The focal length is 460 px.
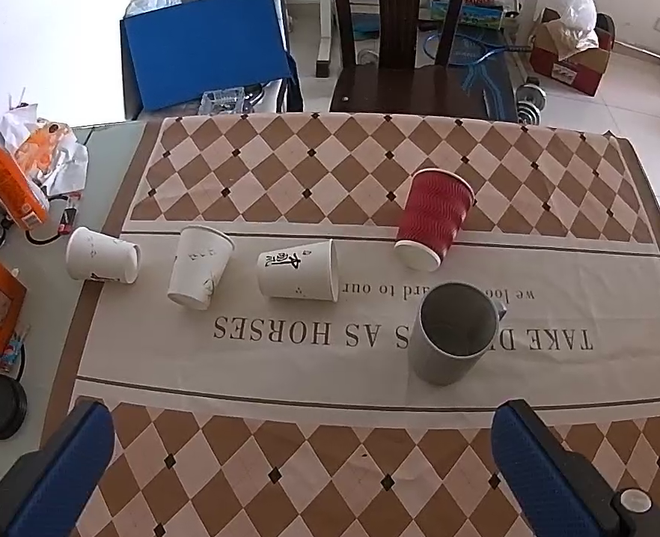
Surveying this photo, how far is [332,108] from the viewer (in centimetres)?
126.0

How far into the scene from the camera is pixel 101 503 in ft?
1.445

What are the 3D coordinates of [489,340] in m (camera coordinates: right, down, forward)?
(0.162, 0.073, 0.446)

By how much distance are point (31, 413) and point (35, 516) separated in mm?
566

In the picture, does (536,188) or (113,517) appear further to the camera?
(536,188)

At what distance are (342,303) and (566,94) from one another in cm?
202.7

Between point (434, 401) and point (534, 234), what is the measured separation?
0.967ft

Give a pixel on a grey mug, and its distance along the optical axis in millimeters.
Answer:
(451, 332), 504 millimeters

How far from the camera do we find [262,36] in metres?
1.203

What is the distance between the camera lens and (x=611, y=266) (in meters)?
0.597

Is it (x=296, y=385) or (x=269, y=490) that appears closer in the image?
(x=269, y=490)

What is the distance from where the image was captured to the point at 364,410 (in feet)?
1.661

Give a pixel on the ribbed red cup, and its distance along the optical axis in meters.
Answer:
(432, 218), 0.558 meters

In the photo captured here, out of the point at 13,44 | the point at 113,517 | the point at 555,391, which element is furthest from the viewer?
the point at 13,44

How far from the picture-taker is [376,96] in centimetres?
130.9

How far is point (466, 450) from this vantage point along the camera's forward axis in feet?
1.565

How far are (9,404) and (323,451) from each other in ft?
1.354

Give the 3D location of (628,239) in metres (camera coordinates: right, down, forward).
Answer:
(0.477, -0.046, 0.622)

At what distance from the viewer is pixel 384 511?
0.445m
